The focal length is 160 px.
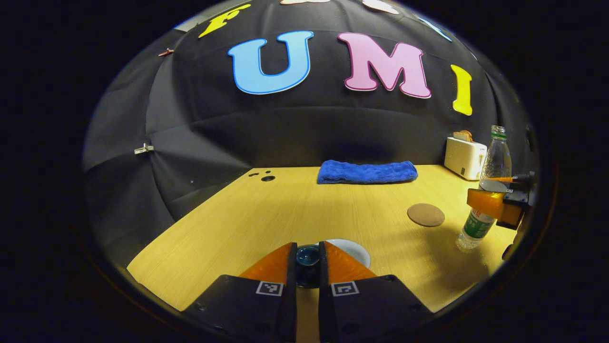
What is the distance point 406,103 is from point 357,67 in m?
0.23

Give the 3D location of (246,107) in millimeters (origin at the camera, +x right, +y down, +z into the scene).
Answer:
(-224, -301, 507)

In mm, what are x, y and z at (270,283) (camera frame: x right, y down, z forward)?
(-21, 74, 69)

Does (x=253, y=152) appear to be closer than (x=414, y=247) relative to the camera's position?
No

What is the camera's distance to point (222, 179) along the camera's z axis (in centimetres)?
68.1

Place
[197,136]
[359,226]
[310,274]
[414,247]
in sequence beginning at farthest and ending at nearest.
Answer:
[197,136], [359,226], [414,247], [310,274]

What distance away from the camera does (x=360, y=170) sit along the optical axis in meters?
0.53

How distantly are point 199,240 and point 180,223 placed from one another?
123mm

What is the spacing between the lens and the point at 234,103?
496 millimetres

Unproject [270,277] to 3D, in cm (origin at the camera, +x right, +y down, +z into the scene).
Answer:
(-2.3, 7.8, 8.1)

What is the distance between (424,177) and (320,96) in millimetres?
490

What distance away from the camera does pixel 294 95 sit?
0.46 meters

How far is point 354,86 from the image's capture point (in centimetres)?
41.1

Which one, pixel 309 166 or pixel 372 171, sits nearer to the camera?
pixel 372 171

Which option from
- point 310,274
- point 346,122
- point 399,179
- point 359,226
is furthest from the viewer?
point 346,122

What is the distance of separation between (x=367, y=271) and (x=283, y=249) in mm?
79

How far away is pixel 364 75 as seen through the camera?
37.8cm

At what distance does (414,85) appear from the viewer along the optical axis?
1.131 ft

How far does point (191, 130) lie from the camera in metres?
0.55

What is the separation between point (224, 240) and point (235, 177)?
0.50 metres

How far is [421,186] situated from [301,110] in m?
0.50

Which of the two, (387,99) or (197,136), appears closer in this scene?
(387,99)

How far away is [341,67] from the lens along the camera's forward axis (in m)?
0.38
